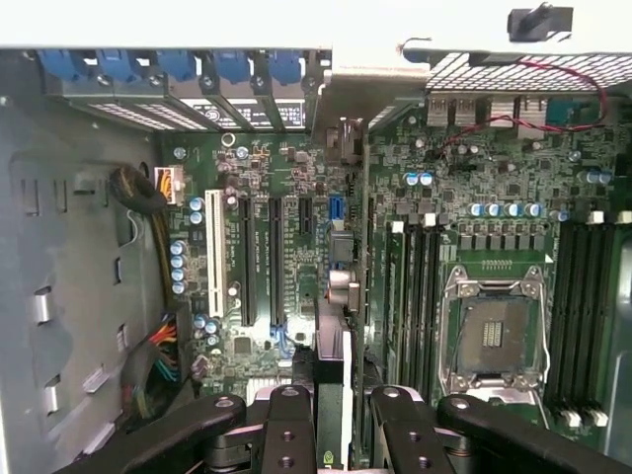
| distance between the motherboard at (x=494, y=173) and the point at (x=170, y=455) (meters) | 0.258 |
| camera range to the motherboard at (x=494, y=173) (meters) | 0.267 |
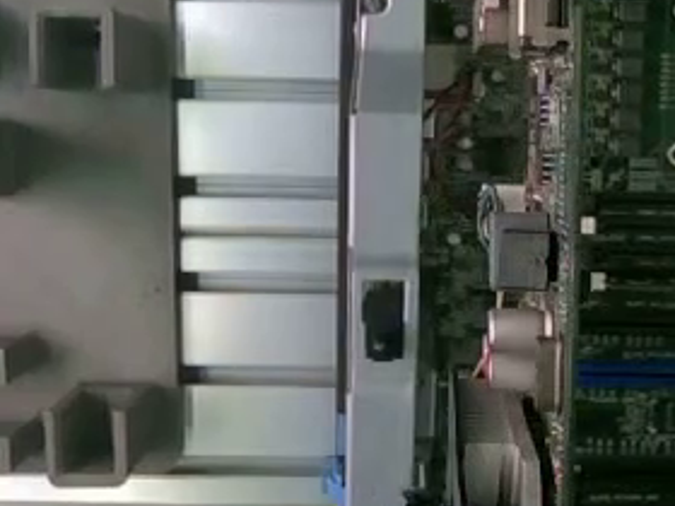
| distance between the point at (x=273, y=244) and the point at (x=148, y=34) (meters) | 0.098 |
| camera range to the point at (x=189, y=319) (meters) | 0.410 |
